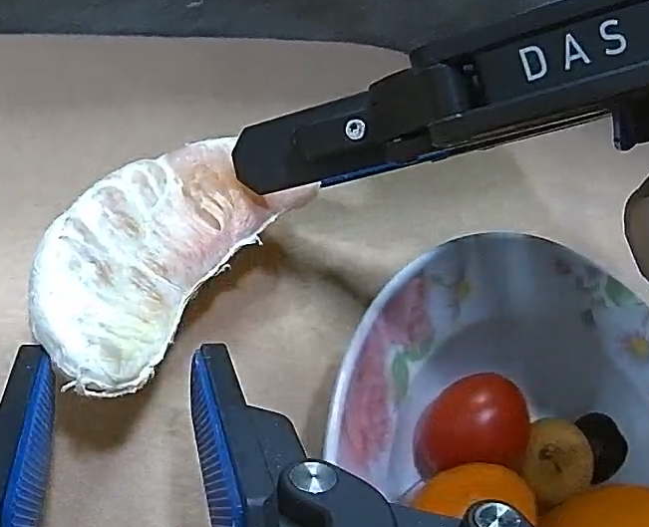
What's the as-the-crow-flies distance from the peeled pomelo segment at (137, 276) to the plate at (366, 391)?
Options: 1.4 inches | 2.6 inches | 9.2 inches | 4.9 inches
2.6 inches
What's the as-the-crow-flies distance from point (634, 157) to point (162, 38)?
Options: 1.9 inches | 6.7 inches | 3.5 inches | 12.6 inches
12.6 inches
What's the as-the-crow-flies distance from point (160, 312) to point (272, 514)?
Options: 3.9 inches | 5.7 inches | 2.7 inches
2.7 inches
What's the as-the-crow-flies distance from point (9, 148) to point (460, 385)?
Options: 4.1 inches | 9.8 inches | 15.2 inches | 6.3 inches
6.3 inches
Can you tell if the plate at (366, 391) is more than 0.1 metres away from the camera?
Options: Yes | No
Yes
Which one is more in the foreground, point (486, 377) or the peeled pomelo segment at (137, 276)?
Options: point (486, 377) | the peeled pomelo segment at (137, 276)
the peeled pomelo segment at (137, 276)
